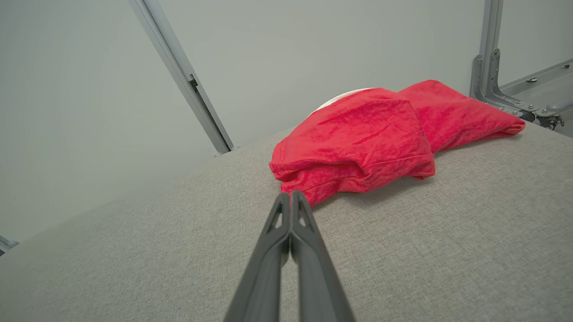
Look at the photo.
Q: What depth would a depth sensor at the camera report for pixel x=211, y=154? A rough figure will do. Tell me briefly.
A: Depth: 82cm.
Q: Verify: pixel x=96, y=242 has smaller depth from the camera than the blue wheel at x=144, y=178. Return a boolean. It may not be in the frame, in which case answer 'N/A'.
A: N/A
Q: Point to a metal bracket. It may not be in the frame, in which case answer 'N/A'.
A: x=489, y=76
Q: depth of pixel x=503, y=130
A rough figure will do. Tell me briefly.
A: Estimated at 24cm.
